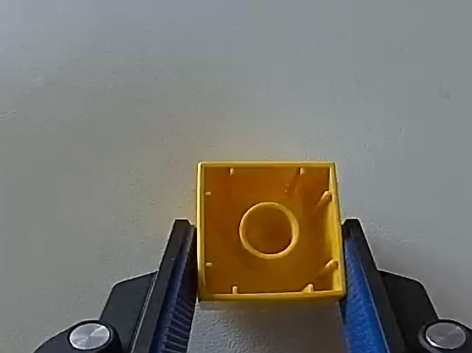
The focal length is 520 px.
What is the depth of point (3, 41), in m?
0.153
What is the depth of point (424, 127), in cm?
15.7
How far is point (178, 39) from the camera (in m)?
0.161
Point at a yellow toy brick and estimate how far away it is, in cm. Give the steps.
Pixel: (267, 223)
Endpoints: (198, 232), (340, 230)
Size in pixels = √((340 − 198)² + (232 − 230)²) = 142 px
True size ≈ 3.2 cm
Depth = focal length × true size / size in pixels = 520 × 3.2 / 142 = 11.7 cm
